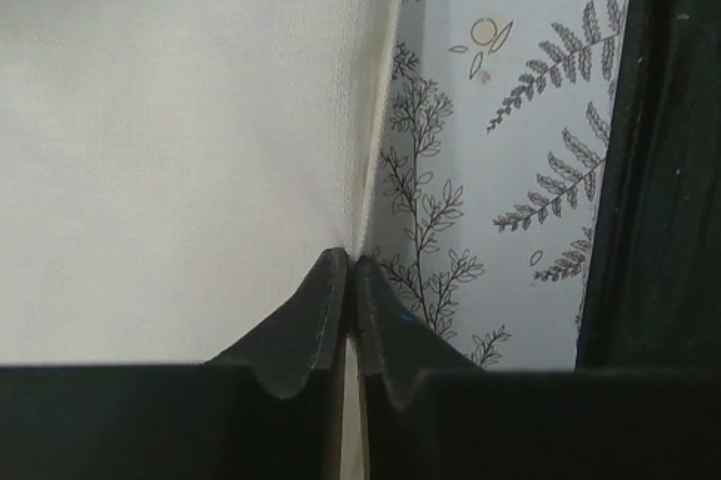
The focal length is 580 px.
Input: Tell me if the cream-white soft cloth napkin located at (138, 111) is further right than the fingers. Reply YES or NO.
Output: NO
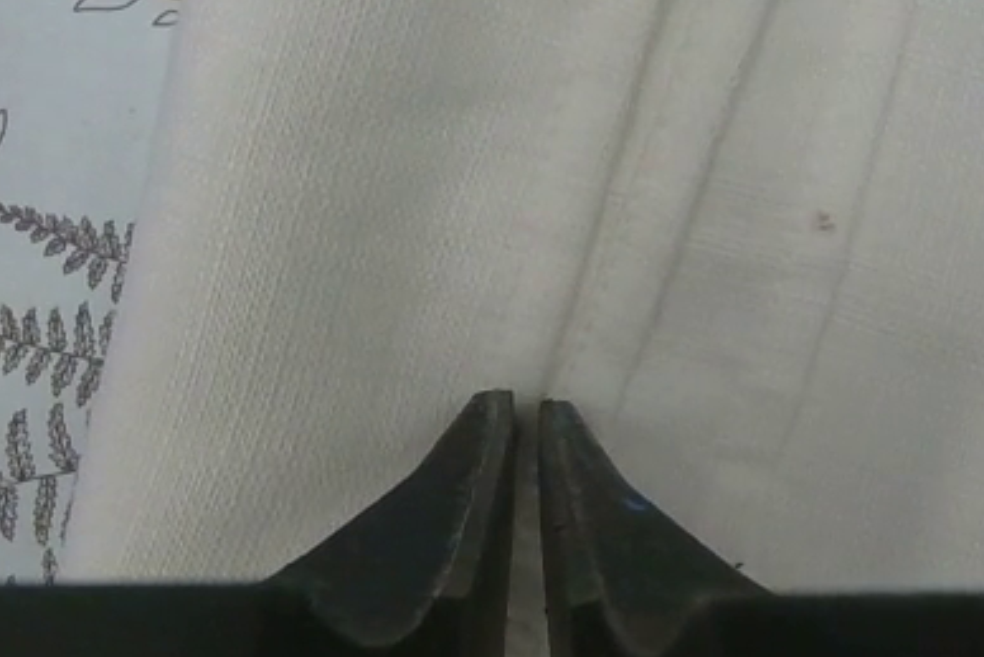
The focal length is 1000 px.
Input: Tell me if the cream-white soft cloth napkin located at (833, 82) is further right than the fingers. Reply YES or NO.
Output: YES
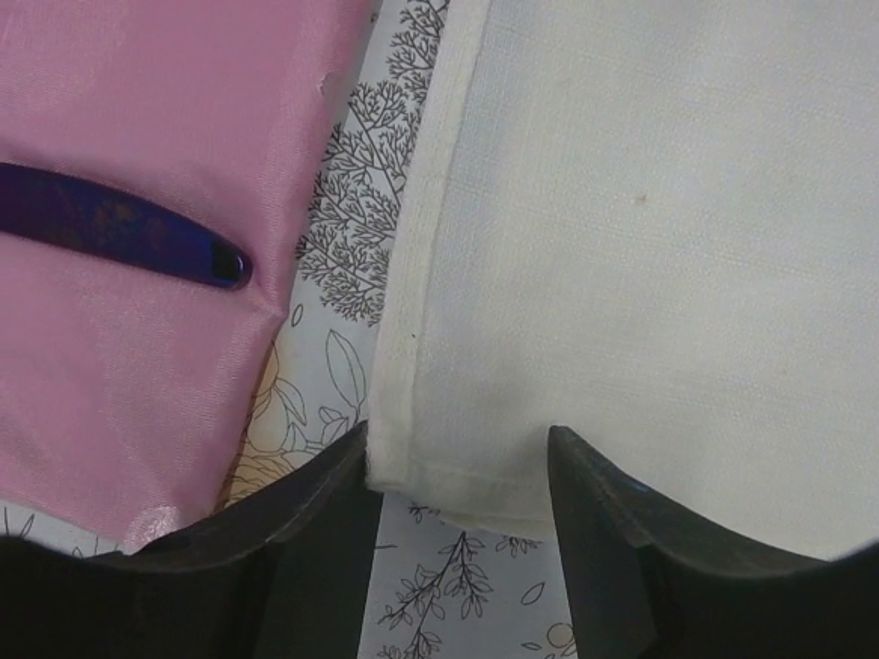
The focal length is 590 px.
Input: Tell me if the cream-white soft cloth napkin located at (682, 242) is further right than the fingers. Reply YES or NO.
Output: YES
